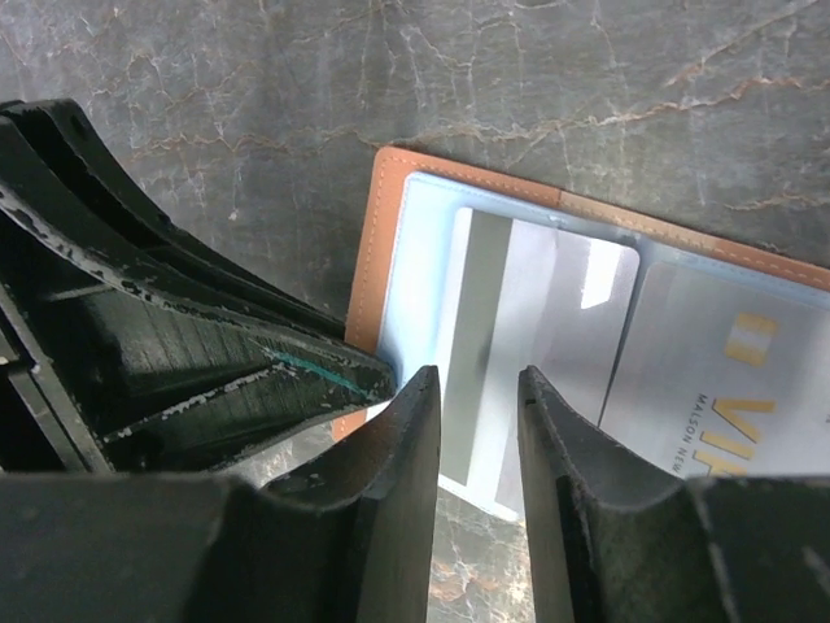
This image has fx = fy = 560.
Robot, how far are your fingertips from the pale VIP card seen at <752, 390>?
2.7 inches.
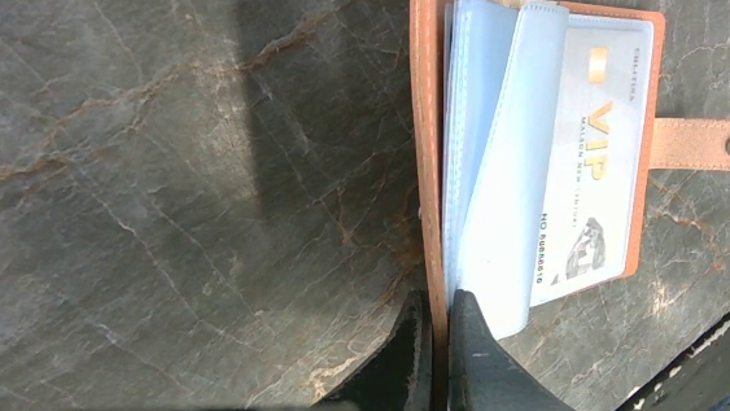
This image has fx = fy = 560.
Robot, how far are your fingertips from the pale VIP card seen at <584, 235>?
3.0 inches.
